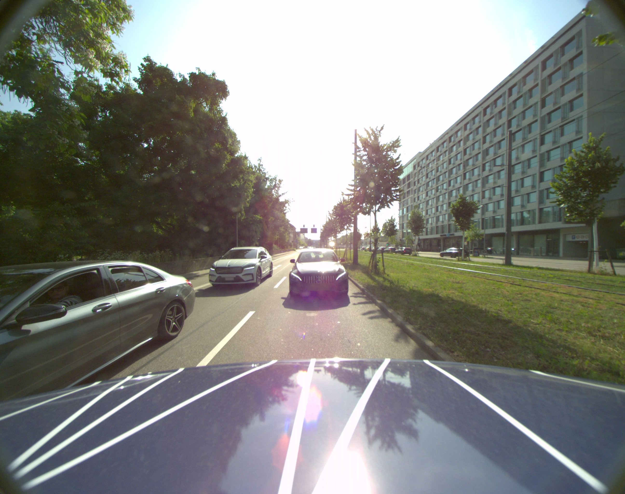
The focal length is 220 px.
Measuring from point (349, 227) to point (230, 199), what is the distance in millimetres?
10949

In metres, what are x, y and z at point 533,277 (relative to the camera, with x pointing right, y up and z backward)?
(10.31, -1.33, -10.30)

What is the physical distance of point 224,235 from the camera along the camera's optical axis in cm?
2017

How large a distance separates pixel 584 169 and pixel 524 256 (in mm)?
32625

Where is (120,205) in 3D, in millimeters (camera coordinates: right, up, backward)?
(-9606, 2187, -10929)

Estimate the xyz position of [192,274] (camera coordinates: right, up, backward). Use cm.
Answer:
(-739, -150, -1341)

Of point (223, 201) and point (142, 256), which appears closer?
point (142, 256)

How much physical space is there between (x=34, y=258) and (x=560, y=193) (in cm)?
2317

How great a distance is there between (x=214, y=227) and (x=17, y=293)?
19.6 metres

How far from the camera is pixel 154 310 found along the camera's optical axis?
3.42 meters

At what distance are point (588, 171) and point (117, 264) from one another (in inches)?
873

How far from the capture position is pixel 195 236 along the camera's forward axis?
18.6m

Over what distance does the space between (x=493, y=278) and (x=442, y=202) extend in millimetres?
58668

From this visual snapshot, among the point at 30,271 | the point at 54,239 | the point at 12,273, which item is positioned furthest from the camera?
the point at 54,239

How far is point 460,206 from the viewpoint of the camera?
20931mm

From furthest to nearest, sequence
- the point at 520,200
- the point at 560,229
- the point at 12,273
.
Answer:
the point at 520,200
the point at 560,229
the point at 12,273

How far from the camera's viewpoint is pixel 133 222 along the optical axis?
11378 millimetres

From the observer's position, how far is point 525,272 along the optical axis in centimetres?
1204

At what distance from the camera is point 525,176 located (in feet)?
119

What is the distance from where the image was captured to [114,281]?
313cm

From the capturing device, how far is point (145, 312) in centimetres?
326

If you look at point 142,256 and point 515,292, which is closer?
point 515,292

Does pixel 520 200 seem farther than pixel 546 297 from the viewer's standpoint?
Yes
